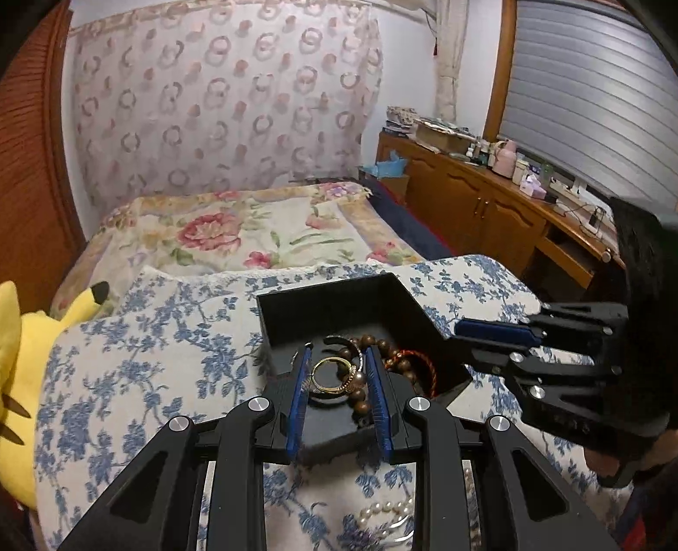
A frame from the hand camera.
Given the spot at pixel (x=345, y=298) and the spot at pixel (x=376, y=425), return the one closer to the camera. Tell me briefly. Looks like the spot at pixel (x=376, y=425).
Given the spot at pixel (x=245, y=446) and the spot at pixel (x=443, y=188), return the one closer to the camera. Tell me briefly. Looks like the spot at pixel (x=245, y=446).
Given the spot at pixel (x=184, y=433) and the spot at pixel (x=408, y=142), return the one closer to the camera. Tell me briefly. Looks like the spot at pixel (x=184, y=433).
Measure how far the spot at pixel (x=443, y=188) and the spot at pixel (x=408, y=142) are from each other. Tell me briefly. approx 49.1 centimeters
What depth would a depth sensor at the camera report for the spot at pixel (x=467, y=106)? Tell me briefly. Looks like 157.7 centimeters.
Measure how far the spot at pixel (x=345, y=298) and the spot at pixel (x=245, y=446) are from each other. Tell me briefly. Best guess: 18.8 centimeters.
